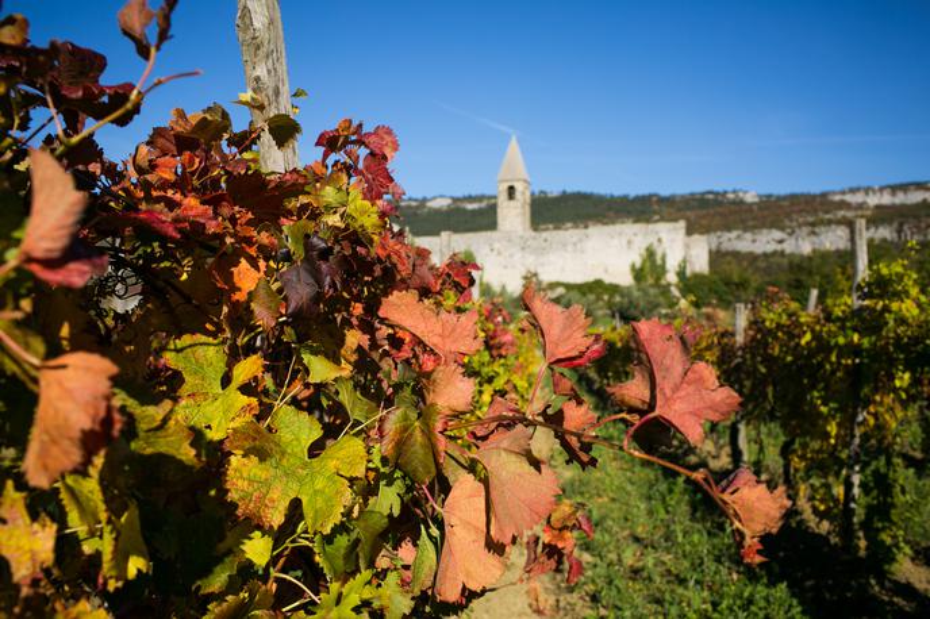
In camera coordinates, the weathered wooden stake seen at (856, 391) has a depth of 405 cm.
